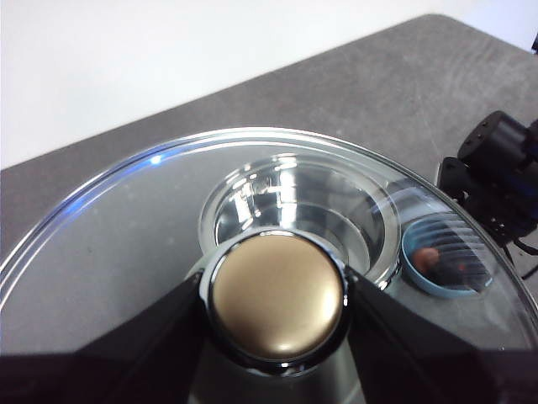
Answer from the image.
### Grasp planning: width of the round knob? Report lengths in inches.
1.4

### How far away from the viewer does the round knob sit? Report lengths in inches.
4.1

